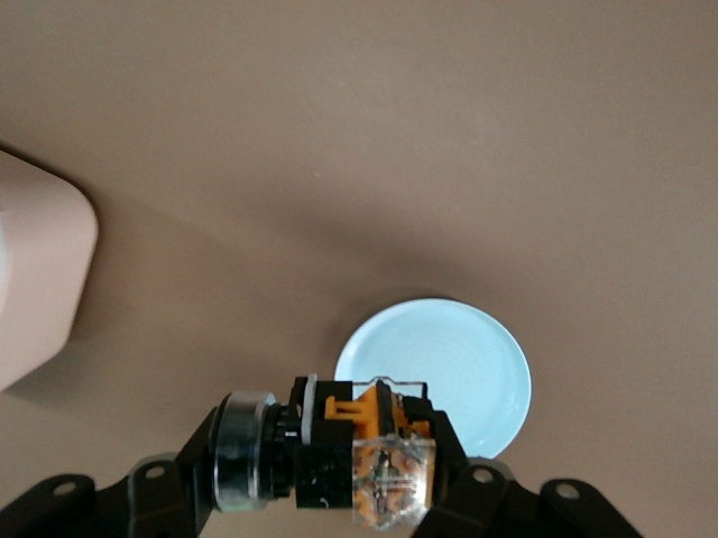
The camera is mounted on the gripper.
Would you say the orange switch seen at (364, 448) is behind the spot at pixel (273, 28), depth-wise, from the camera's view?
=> No
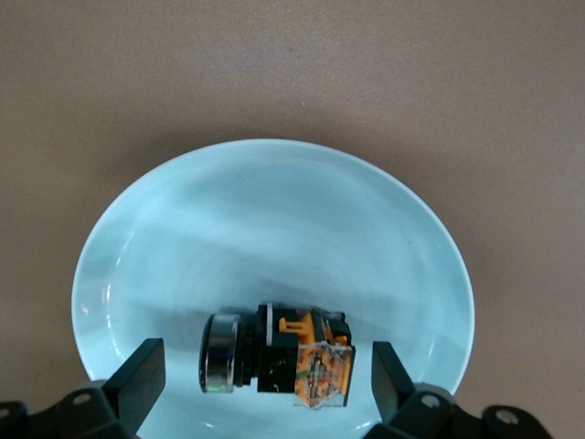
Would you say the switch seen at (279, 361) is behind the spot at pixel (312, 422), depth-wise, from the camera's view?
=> No
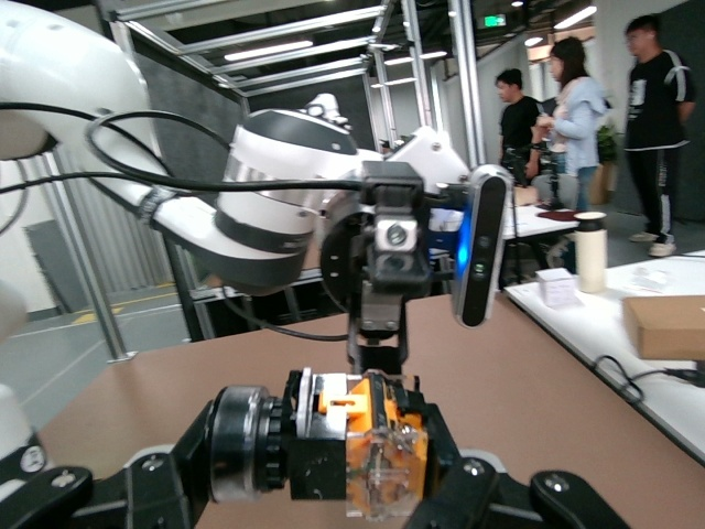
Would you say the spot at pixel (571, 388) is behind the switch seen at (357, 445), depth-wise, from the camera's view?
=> Yes
